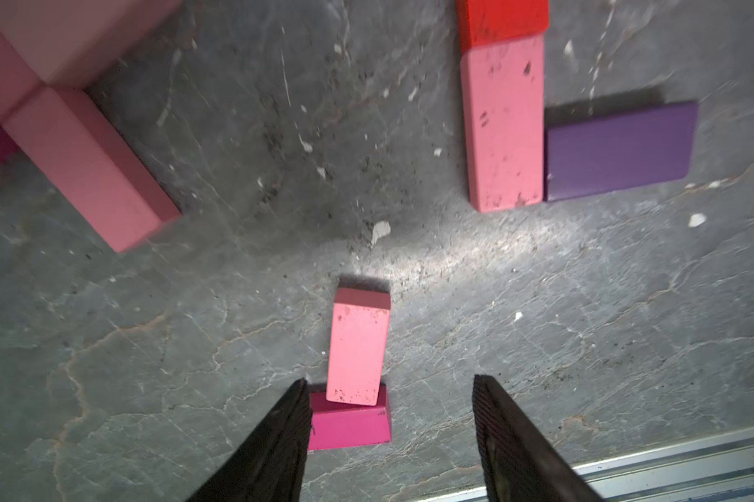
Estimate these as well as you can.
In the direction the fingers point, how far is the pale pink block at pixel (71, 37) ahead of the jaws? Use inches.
about 2.4 in
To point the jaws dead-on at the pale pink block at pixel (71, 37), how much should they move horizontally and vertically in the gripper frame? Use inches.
4.7 in to the left and 4.1 in up
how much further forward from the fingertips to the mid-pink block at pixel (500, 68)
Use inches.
about 2.4 in
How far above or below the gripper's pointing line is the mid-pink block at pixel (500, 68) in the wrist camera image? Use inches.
3.7 in up
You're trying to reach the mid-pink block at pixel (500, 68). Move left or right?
right
